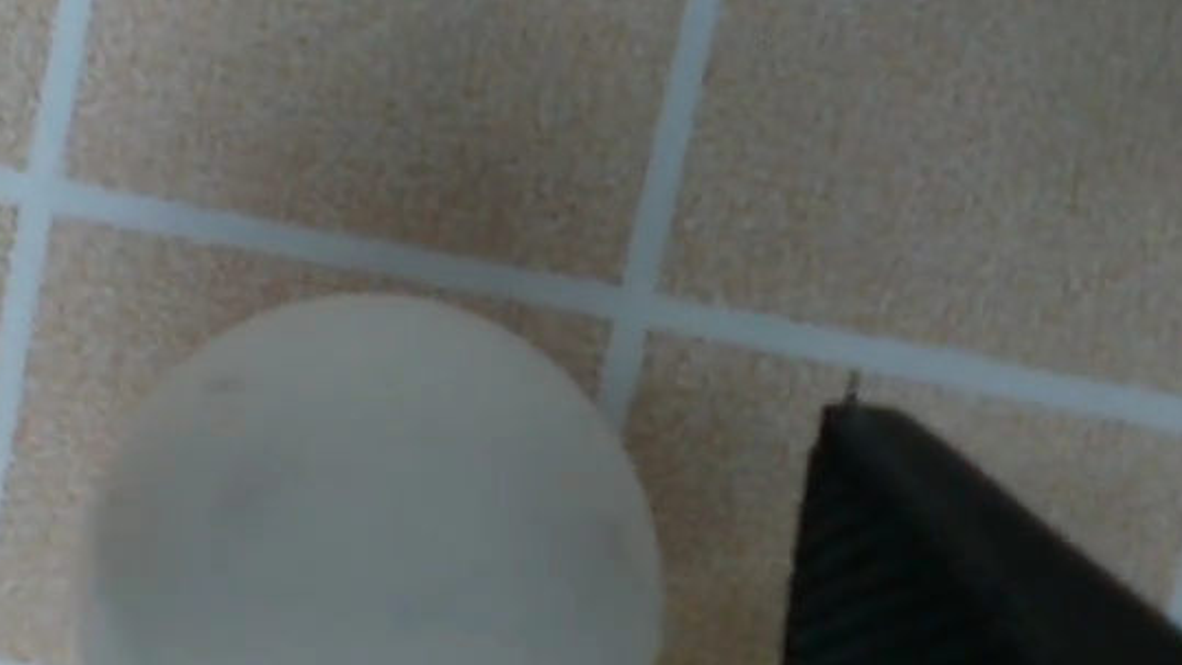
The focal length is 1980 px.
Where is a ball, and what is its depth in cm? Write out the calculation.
Pixel: (369, 600)
Edge pixels: (88, 559), (658, 559)
Size in pixels = 658 − 88 = 570 px
True size ≈ 3.7 cm
Depth = focal length × true size / size in pixels = 1980 × 3.7 / 570 = 12.9 cm
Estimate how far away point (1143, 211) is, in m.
0.153
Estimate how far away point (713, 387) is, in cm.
15.5
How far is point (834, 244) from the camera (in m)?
0.153
